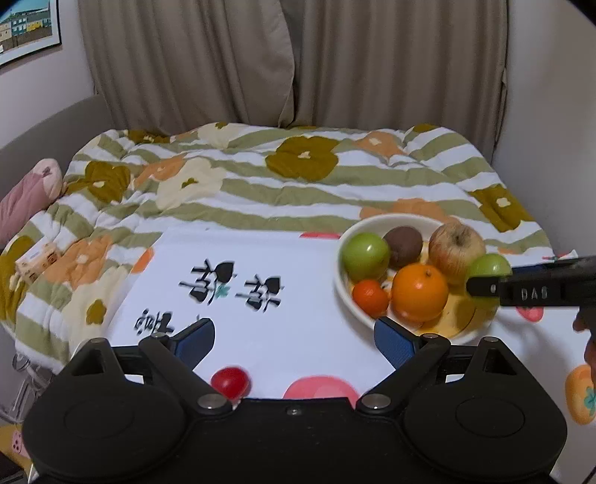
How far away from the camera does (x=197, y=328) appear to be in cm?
12.5

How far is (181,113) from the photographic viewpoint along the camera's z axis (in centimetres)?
125.7

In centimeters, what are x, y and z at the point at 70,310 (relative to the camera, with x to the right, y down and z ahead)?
(-55.9, 12.9, 51.8)

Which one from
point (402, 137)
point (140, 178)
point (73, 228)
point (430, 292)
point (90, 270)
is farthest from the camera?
point (402, 137)

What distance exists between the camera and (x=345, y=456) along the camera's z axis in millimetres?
44

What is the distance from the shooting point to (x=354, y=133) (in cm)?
112.4

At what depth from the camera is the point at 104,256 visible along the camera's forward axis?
66.3cm

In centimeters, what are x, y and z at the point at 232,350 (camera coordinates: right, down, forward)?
(-6.2, 9.2, 26.3)

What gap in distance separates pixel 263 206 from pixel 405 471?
0.765 metres

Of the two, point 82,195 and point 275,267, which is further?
point 82,195

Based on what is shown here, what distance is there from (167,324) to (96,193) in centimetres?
83.6

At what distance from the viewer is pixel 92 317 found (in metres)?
0.514

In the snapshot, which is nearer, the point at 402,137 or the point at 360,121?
the point at 402,137

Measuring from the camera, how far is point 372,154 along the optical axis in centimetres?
84.3

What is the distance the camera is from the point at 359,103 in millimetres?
1132

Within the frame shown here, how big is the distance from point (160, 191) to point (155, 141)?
626mm

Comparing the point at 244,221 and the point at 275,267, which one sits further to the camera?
the point at 244,221

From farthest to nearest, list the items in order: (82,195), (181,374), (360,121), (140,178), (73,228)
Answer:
(360,121) > (140,178) > (82,195) > (73,228) > (181,374)

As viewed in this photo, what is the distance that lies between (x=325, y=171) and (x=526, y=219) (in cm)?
65.1

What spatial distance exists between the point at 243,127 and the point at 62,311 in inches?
38.96

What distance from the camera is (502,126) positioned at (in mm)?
952

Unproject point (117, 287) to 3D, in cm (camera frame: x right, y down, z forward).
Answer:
(-43.0, 6.9, 57.6)

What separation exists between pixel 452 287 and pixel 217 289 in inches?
11.10
